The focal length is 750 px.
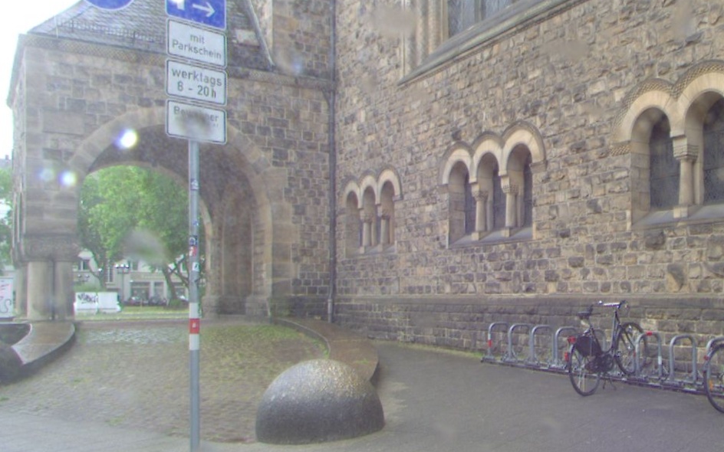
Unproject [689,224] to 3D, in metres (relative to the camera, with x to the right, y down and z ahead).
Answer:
(4.42, -0.05, 9.67)

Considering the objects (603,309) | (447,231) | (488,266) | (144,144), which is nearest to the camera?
(603,309)

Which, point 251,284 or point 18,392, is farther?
point 251,284

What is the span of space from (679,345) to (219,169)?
53.9 ft

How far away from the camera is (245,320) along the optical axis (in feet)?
70.5

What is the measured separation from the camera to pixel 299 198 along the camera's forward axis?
68.0 ft

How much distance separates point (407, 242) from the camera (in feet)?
56.4

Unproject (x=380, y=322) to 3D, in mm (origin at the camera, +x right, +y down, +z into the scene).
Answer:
(455, 2208, 18072)

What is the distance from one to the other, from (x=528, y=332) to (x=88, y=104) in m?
11.7

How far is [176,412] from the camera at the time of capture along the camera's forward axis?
9447 millimetres

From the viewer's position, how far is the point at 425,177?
54.4 feet

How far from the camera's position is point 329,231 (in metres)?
21.0

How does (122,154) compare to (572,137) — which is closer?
(572,137)

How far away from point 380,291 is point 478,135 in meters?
5.33

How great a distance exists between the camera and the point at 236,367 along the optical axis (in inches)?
502

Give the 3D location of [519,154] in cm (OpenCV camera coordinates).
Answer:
(289, -129, 1370)

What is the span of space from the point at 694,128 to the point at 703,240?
1.58m

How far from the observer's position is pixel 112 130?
62.5 ft

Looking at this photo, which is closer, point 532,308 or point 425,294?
point 532,308

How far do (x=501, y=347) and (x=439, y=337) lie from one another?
7.63 feet

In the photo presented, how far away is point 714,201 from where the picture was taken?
9736mm

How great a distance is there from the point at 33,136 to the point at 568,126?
12.2 m

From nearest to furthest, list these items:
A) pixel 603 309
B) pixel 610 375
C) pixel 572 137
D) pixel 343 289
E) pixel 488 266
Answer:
pixel 610 375 → pixel 603 309 → pixel 572 137 → pixel 488 266 → pixel 343 289
